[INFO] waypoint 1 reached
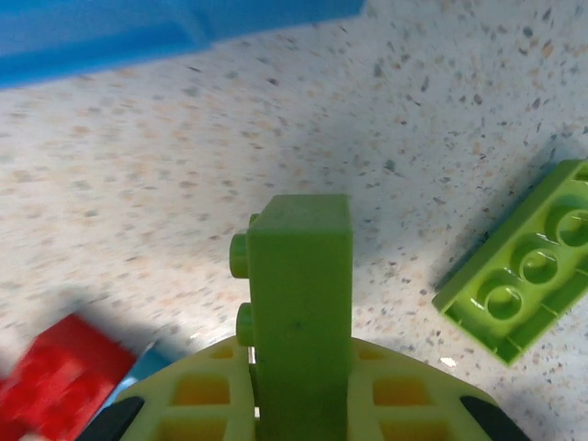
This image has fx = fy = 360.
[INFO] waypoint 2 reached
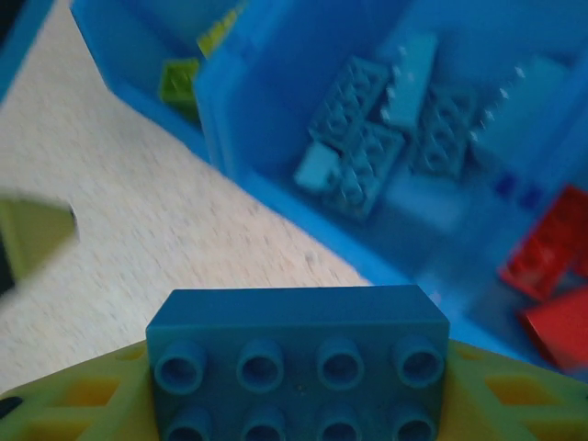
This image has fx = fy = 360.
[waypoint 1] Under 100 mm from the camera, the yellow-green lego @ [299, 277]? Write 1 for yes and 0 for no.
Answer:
1
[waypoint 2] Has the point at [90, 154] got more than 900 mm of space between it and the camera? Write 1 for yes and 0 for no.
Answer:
0
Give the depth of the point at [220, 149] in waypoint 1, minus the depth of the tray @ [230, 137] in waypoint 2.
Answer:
-88 mm
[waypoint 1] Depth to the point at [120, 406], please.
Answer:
about 60 mm
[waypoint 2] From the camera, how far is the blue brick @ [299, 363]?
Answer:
about 74 mm
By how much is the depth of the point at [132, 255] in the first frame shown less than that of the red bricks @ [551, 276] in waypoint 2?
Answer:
71 mm
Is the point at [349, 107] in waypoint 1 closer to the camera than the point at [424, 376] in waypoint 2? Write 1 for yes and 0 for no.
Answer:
0
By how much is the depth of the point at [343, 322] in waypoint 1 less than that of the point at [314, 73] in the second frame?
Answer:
171 mm
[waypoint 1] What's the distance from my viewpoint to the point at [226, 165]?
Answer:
about 126 mm
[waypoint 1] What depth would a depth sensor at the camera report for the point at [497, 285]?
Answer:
about 117 mm
